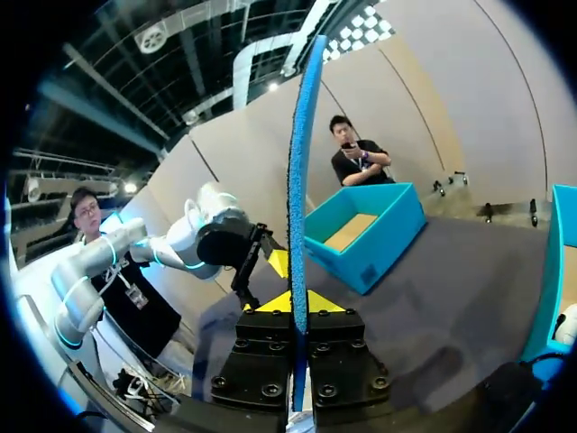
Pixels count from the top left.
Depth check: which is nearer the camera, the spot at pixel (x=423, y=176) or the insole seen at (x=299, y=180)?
insole seen at (x=299, y=180)

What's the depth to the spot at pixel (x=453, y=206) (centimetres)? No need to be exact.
148

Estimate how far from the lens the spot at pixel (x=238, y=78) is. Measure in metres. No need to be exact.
4.01

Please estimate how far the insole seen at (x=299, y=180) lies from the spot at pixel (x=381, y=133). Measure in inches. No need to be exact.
81

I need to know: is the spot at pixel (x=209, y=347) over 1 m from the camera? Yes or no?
no

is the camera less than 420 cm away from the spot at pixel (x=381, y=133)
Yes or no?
yes

